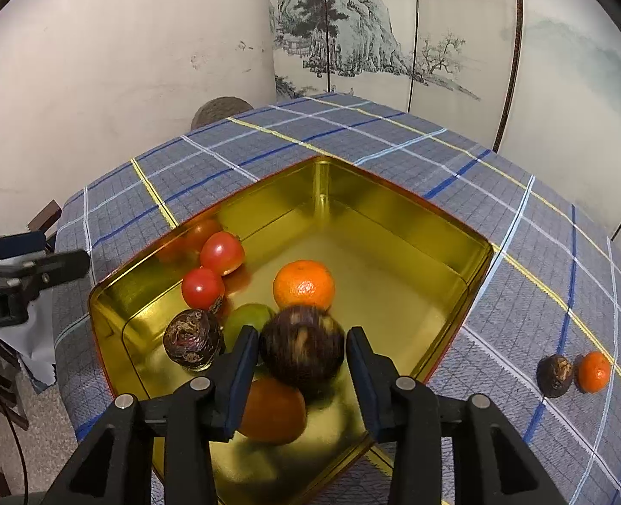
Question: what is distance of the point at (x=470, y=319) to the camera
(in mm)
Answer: 169 mm

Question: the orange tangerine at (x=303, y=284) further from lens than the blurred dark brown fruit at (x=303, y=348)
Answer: yes

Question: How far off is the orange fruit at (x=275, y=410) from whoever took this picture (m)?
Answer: 0.106 m

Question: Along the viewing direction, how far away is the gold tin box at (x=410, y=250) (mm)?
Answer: 216 mm

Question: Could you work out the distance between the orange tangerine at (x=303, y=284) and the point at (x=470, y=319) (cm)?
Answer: 13.2 cm

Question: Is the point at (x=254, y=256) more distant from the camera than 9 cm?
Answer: yes

